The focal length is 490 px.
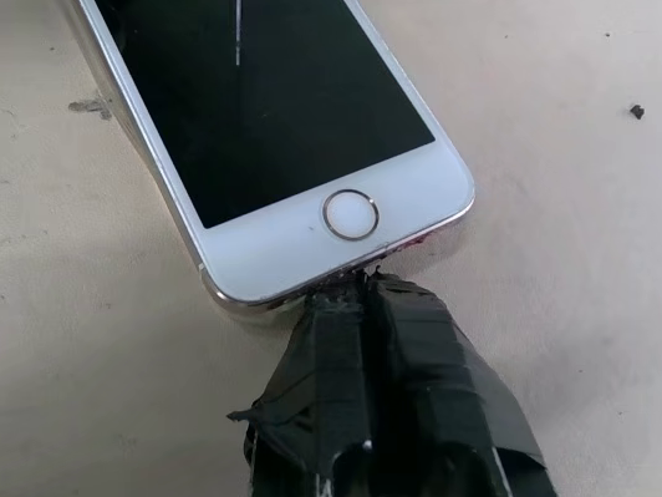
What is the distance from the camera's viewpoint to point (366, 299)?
80 mm

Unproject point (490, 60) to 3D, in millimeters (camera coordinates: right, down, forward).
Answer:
(43, -51, 136)

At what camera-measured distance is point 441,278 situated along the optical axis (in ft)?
0.355

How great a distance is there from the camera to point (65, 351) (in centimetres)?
8.9

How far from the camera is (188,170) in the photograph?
3.65 inches

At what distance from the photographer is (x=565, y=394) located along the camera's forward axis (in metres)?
0.105

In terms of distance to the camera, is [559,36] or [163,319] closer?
[163,319]

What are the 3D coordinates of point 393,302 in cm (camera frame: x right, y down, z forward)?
(1.0, 0.8, 7.6)

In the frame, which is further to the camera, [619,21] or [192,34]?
[619,21]

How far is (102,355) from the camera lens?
90 millimetres

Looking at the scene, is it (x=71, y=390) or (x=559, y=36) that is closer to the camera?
(x=71, y=390)

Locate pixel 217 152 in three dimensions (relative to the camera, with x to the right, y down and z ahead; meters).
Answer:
(-0.022, -0.019, 0.095)

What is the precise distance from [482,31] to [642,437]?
0.109 meters

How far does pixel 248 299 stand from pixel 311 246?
0.016m

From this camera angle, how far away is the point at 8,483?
0.260 ft

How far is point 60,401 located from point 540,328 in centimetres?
9.9

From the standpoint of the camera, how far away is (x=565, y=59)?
0.144 metres

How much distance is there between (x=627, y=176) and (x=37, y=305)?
0.474 feet

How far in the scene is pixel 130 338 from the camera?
92 millimetres

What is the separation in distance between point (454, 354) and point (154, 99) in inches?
2.93

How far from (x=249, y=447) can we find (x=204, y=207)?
0.044 meters
